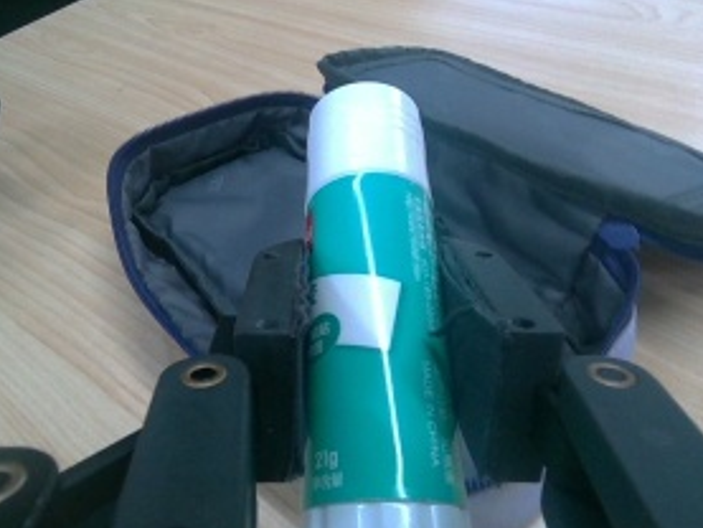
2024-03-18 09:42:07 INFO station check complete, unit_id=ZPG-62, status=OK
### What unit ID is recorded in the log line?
The unit ID recorded is ZPG-62.

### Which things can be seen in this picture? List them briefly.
Glue stick, open pouch, gripper jaws, wooden surface

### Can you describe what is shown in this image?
A black gripper holds a green and white glue stick in front of an open grey pouch with dark blue edging on a light wooden surface.

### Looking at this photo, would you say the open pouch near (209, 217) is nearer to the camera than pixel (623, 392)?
no

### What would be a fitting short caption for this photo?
Gripper holding a glue stick

